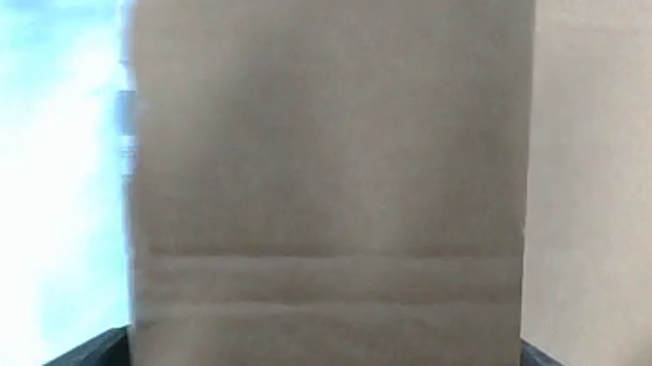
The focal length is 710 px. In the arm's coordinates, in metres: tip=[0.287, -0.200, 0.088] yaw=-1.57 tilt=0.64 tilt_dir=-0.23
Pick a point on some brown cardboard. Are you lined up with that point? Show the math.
Brown cardboard: pixel (328, 278)
Spot straight below the gripper: (315, 347)
Error right in the image ≈ -0.001 m
Error up in the image ≈ 0.023 m
Image right, in the arm's axes = (cos(yaw), sin(yaw)) = (cos(-1.57), sin(-1.57)) = (0.001, -1.000)
Image up, in the arm's axes = (-sin(yaw), cos(yaw)) = (1.000, 0.001)
Move = error right · image right + error up · image up = -0.001 · (0.001, -1.000) + 0.023 · (1.000, 0.001) = (0.023, 0.001) m
Target = tip + move = (0.287, -0.200) + (0.023, 0.001) = (0.310, -0.199) m
Length of the move = √(0.023² + 0.001²) = 0.023 m
Lined up (within 0.02 m)? 0.023 ≥ 0.02, so no
